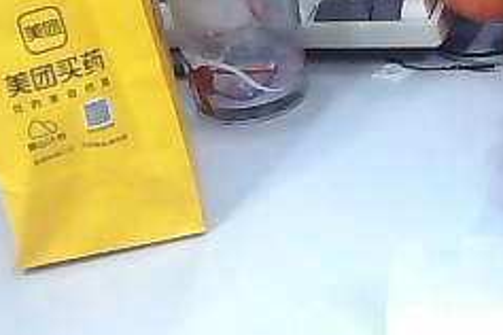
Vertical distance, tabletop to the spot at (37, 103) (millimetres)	89
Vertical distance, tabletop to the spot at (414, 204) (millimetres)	0
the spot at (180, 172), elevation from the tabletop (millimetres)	37
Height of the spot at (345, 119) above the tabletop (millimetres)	0
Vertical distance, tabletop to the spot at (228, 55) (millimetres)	47
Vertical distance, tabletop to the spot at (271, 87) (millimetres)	21
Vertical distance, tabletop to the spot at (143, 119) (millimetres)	69
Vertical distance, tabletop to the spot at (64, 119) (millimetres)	79
